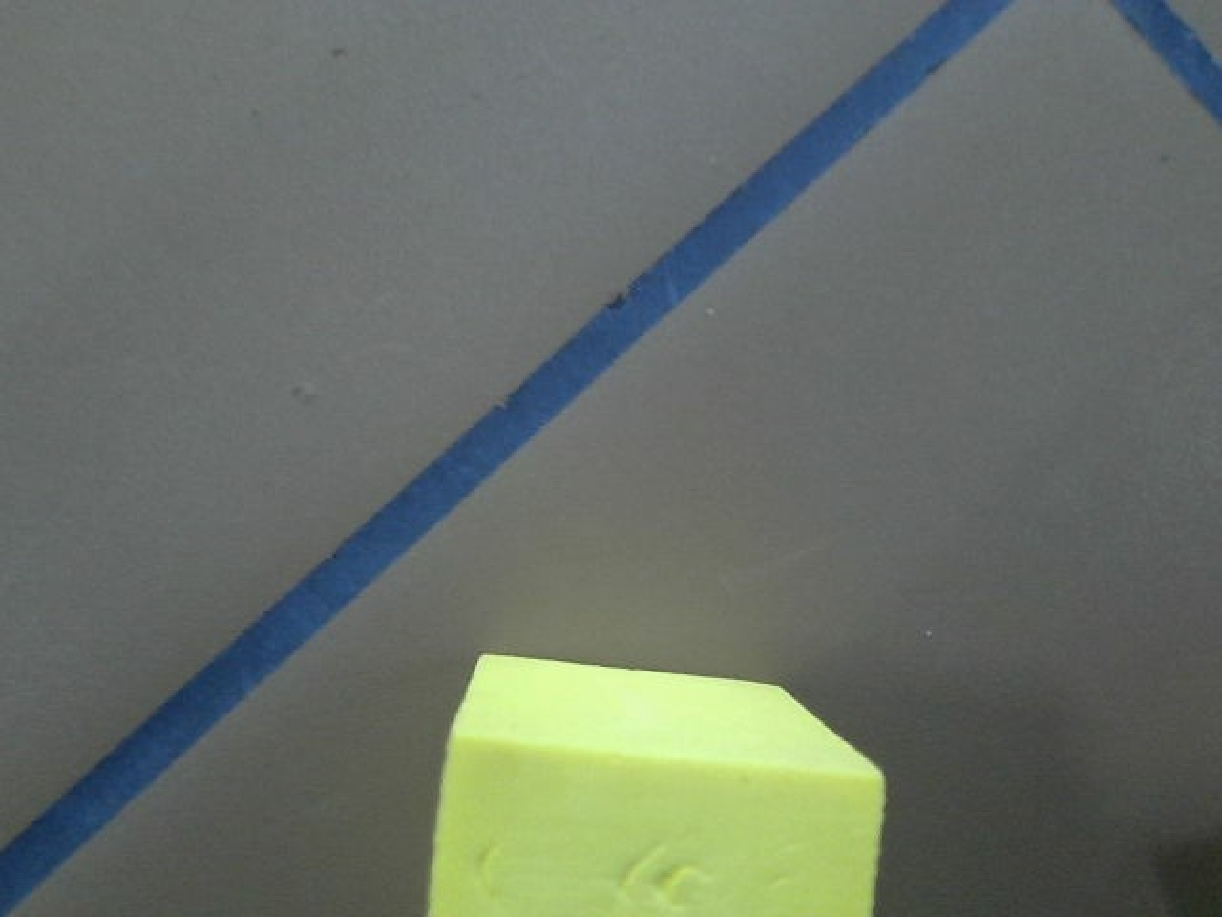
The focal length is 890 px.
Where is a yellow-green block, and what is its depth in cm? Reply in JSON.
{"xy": [608, 791], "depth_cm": 12.3}
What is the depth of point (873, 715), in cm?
18.5
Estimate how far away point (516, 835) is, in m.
0.122
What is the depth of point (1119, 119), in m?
0.196
